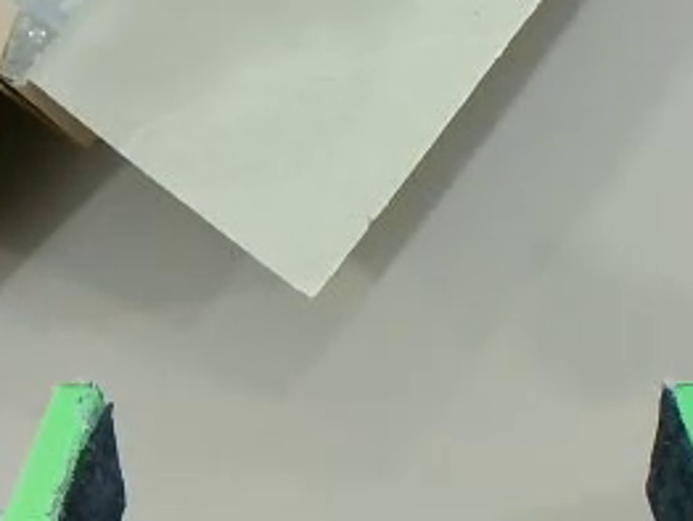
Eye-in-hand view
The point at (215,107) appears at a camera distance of 32 centimeters.
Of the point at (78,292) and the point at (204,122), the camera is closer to the point at (204,122).
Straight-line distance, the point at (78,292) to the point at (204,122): 12 centimeters.
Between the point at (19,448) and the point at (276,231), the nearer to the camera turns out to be the point at (276,231).
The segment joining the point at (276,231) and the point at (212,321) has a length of 8 centimeters.
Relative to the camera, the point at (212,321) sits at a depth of 40 centimeters.
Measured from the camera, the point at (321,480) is 40 centimeters away.
